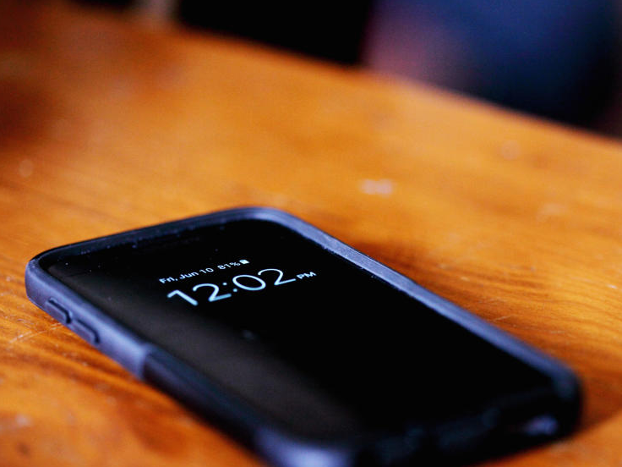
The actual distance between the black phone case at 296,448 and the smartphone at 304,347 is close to 0.044 m.
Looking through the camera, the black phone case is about 0.286 m away.
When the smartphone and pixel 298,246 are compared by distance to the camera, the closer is the smartphone.
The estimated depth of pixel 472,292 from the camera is 0.407 m.
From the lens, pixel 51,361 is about 0.341 m away.
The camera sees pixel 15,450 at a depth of 0.305 m.
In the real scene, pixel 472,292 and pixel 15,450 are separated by 0.162 m, point to point.
